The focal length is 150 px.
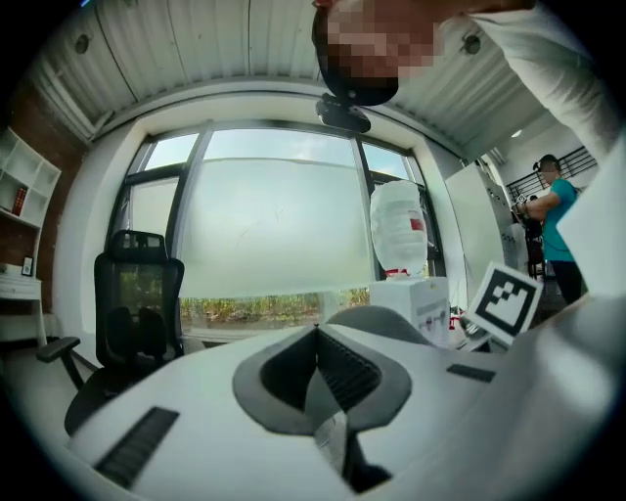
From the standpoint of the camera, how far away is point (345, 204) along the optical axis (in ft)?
4.17

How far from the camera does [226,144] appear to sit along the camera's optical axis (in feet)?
3.96

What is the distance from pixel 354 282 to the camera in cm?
114.6

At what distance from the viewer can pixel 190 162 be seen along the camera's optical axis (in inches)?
39.12

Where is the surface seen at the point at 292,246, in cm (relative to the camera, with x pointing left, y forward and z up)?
(14.1, 111.1, 3.1)

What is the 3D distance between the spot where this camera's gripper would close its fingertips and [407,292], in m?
0.52

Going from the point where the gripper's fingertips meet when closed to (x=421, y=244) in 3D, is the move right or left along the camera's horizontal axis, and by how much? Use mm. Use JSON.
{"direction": "right", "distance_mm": 482}

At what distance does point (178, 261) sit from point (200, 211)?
568 millimetres

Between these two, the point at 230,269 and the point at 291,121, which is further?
the point at 291,121

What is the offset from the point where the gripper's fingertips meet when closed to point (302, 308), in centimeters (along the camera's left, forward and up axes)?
(7.4, 96.8, -39.5)

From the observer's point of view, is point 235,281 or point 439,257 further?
point 439,257

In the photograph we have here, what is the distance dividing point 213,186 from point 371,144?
182.4cm

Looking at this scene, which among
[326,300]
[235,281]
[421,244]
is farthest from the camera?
[326,300]

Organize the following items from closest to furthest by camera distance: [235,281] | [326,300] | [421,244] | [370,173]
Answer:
[421,244], [235,281], [326,300], [370,173]

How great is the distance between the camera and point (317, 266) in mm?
1114

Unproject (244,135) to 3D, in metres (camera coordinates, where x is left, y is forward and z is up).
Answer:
(0.724, 1.265, 1.236)

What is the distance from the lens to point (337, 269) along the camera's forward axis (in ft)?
3.74

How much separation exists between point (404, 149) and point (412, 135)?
256 mm

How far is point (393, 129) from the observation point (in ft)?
4.39

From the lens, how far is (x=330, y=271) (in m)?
1.12

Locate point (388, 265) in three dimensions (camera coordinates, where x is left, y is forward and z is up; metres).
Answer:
(-0.362, 0.641, -0.073)

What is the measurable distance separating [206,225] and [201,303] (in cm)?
61.5

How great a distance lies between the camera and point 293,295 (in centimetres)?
107.4

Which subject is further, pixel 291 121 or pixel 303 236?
pixel 291 121

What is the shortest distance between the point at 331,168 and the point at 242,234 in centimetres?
102.4

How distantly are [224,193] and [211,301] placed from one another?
88.5cm

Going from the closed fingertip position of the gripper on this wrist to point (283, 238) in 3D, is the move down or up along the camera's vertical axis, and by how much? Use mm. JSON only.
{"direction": "up", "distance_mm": 145}
